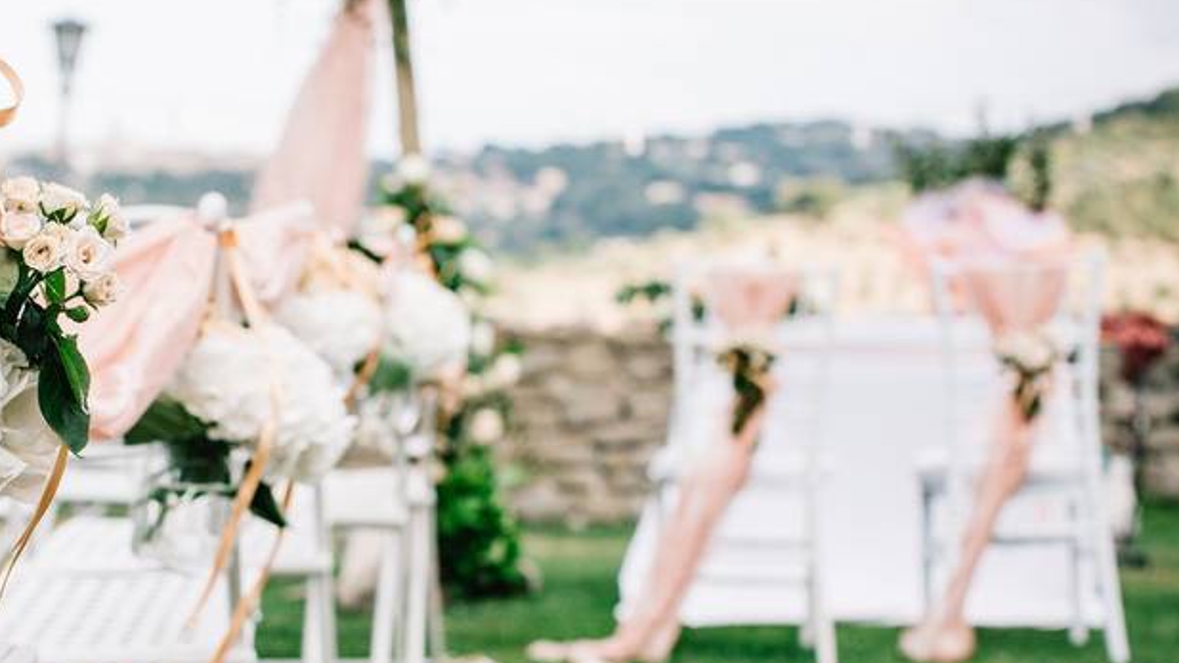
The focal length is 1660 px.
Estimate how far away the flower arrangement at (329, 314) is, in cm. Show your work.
Opposite edges: (366, 255), (314, 352)
True size ≈ 22.6 cm
Apparent size = √((366 − 314)² + (352 − 255)²) = 110 px
Distance = focal length × true size ÷ apparent size = 1660 × 22.6 ÷ 110 = 341.1 cm
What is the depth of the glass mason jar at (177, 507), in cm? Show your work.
Opposite edges: (183, 444), (184, 572)
True size ≈ 21.4 cm
Apparent size = √((184 − 183)² + (572 − 444)²) = 128 px
Distance = focal length × true size ÷ apparent size = 1660 × 21.4 ÷ 128 = 277.5 cm
